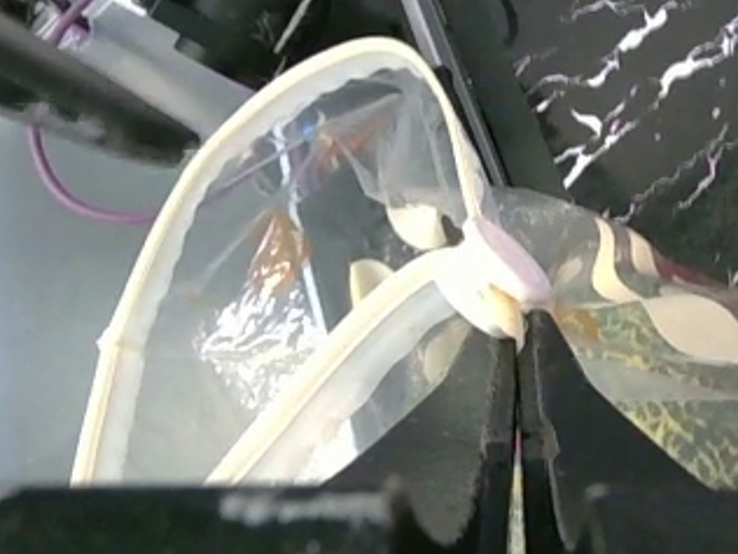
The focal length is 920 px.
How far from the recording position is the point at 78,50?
0.798 metres

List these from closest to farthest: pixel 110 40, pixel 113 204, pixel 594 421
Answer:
pixel 594 421, pixel 113 204, pixel 110 40

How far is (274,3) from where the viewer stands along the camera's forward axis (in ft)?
1.454

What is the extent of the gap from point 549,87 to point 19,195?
0.503m

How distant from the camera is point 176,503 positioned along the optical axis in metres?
0.037

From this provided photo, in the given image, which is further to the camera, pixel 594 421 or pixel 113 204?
pixel 113 204

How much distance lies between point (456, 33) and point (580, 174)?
0.433ft

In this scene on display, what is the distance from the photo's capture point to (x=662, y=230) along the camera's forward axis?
40.1 cm

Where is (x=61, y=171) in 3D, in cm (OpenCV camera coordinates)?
(-23.7, -8.4, 76.3)

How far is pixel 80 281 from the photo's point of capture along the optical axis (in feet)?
2.307

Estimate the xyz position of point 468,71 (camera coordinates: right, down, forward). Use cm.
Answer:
(5.5, -11.5, 50.5)

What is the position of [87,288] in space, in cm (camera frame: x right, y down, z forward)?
(-19.7, 0.7, 69.5)

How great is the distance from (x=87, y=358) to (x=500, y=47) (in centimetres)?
36.4

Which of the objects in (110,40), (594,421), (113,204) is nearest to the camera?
(594,421)

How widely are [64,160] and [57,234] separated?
6.5 cm

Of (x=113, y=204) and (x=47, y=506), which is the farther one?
(x=113, y=204)

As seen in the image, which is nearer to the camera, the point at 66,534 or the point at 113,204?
the point at 66,534

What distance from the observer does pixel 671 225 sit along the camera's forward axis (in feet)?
1.307

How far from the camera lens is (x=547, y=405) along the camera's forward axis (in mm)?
99

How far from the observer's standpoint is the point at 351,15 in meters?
0.493

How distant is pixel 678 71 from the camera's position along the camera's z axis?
16.29 inches

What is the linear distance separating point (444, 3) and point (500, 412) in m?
0.468

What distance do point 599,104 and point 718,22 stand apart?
7.0 centimetres
